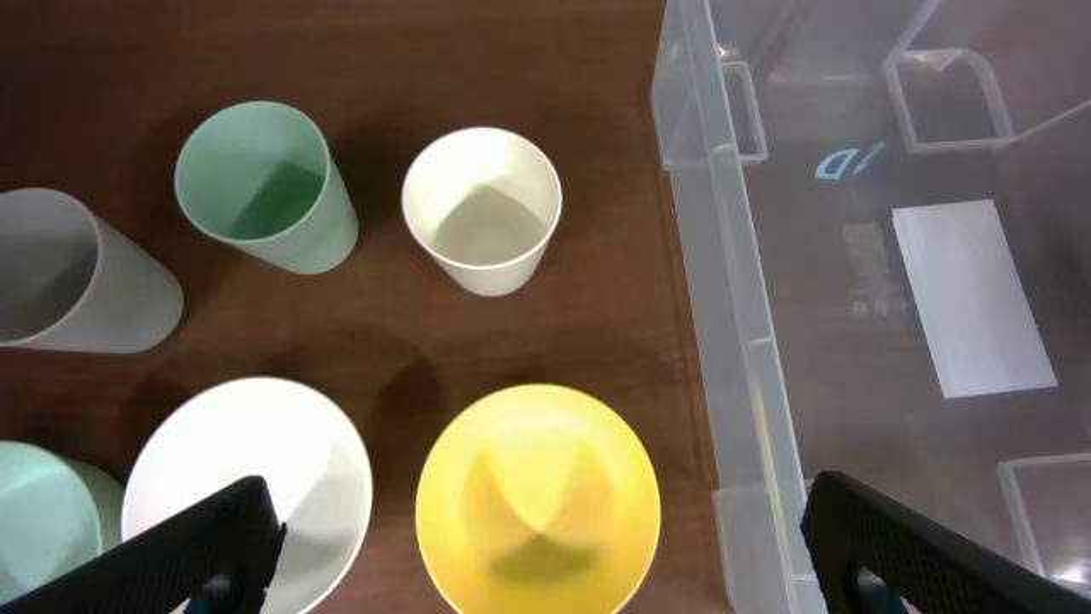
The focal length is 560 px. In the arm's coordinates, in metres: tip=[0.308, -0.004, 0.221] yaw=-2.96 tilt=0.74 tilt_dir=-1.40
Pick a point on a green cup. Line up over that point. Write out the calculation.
Green cup: at (259, 186)
Where the gripper would land: (540, 480)
Offset right in the image ≈ -0.169 m
Offset up in the image ≈ 0.164 m
Image right, in the arm's axes = (cos(yaw), sin(yaw)) = (cos(-2.96), sin(-2.96)) = (-0.984, -0.181)
Image up, in the arm's axes = (-sin(yaw), cos(yaw)) = (0.181, -0.984)
Move = offset right × image right + offset up × image up = -0.169 × (-0.984, -0.181) + 0.164 × (0.181, -0.984) = (0.196, -0.131) m
Goal = tip + move = (0.308, -0.004) + (0.196, -0.131) = (0.504, -0.135) m
Length of the move = √(0.196² + (-0.131)²) = 0.236 m
Lined up already (within 0.02 m)? 0.236 ≥ 0.02, so no
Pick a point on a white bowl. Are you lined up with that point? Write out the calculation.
White bowl: at (259, 427)
Where the gripper would land: (540, 480)
Offset right in the image ≈ -0.154 m
Offset up in the image ≈ 0.025 m
Image right, in the arm's axes = (cos(yaw), sin(yaw)) = (cos(-2.96), sin(-2.96)) = (-0.984, -0.181)
Image up, in the arm's axes = (-sin(yaw), cos(yaw)) = (0.181, -0.984)
Move = offset right × image right + offset up × image up = -0.154 × (-0.984, -0.181) + 0.025 × (0.181, -0.984) = (0.156, 0.003) m
Goal = tip + move = (0.308, -0.004) + (0.156, 0.003) = (0.464, -0.001) m
Length of the move = √(0.156² + 0.003²) = 0.156 m
Lined up (within 0.02 m)? 0.156 ≥ 0.02, so no
